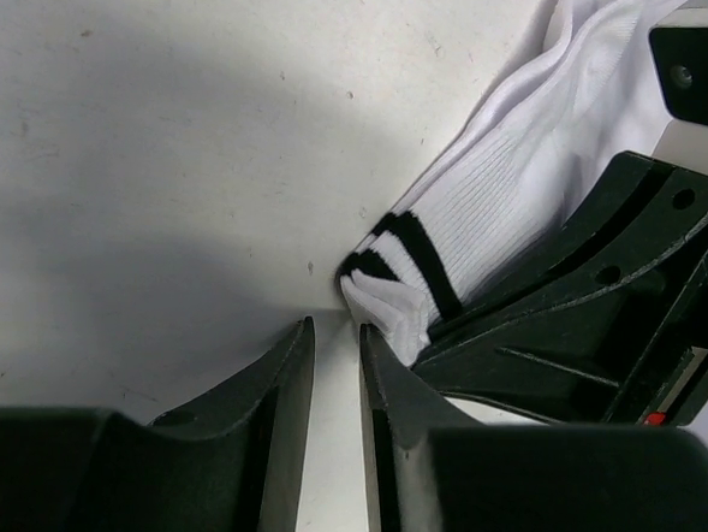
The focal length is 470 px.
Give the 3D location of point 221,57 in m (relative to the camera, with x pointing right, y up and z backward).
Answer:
(-0.029, 0.046, -0.104)

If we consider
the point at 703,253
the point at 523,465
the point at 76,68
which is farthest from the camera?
the point at 703,253

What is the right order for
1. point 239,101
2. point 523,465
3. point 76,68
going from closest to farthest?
point 523,465, point 76,68, point 239,101

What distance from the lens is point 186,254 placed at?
0.116m

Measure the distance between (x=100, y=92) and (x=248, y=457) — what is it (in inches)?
2.93

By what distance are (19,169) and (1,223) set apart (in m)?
0.011

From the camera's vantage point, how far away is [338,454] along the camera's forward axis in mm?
189

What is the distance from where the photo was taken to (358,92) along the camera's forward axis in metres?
0.131

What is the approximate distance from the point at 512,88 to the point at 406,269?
7.6 centimetres

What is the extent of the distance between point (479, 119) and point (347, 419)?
123 millimetres

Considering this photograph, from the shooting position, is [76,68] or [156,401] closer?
[76,68]

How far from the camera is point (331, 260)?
148 mm

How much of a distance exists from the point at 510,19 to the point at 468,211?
67 millimetres

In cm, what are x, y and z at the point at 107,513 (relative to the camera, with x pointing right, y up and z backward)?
(-1.9, -1.9, -3.5)

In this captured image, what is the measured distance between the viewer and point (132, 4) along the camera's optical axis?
0.090 metres

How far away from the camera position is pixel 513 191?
201 millimetres

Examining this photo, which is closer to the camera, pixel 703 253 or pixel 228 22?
pixel 228 22

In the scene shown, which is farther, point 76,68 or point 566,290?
point 566,290

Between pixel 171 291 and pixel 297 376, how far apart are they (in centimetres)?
3.8

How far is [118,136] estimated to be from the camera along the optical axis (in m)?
0.096

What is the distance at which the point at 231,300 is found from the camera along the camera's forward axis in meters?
0.129

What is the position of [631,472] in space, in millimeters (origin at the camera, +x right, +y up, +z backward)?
(19, -14, -32)

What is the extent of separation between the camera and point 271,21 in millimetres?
108
